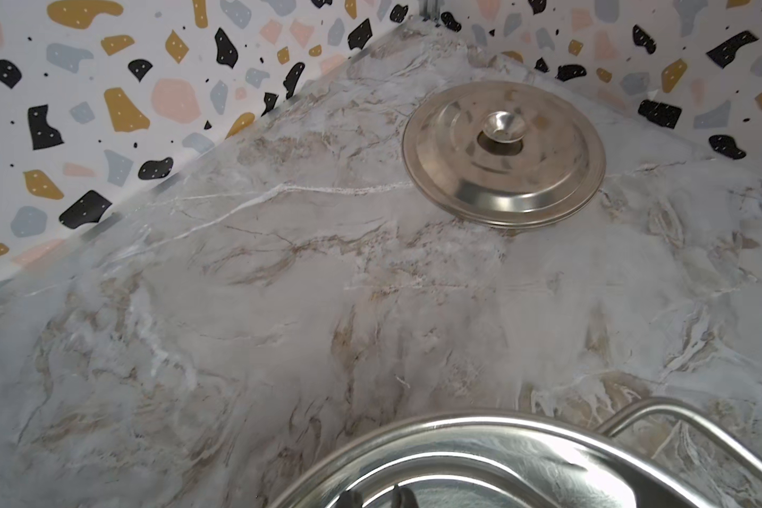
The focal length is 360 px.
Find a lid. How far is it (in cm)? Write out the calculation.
Pixel: (504, 153)
Edge pixels: (402, 139), (604, 168)
Apparent size = √((604 - 402)² + (168 - 139)²) = 204 px
Real size ≈ 26.1 cm
Depth = focal length × real size / apparent size = 360 × 26.1 / 204 = 46.1 cm
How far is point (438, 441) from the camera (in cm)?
16.7
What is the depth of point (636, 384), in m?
0.337
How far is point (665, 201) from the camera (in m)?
0.431
